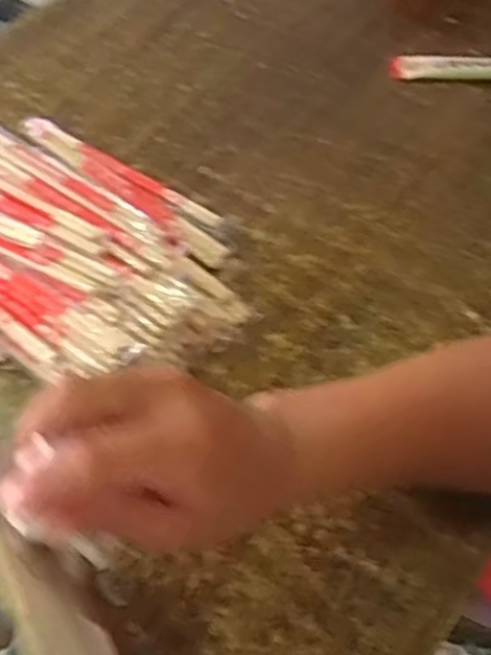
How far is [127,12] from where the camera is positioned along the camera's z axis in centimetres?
70.9

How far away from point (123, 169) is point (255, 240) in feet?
0.41

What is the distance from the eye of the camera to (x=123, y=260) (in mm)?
490

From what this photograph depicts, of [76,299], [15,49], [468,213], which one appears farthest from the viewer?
[15,49]

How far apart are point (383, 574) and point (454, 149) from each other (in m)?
0.36

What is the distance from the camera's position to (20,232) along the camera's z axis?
1.603ft

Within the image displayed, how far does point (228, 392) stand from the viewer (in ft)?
1.56

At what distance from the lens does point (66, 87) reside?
0.64 m

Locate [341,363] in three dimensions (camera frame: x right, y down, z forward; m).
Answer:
(0.064, 0.024, 0.495)

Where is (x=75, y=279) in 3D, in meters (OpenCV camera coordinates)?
(-0.114, -0.032, 0.473)

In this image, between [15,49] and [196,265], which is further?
[15,49]

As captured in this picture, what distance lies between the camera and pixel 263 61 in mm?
666

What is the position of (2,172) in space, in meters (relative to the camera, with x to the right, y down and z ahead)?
(-0.186, -0.119, 0.532)

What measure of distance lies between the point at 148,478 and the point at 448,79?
19.87 inches

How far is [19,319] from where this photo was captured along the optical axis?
0.47 meters

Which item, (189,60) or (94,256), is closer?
(94,256)

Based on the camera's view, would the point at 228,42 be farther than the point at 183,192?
Yes

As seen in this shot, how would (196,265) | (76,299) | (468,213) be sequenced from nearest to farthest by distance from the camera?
(76,299) < (196,265) < (468,213)

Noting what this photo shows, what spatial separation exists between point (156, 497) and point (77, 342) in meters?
0.17

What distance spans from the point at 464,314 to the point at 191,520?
0.28m

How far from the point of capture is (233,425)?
34.5 cm

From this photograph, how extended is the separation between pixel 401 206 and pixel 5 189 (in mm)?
309

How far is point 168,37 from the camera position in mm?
690
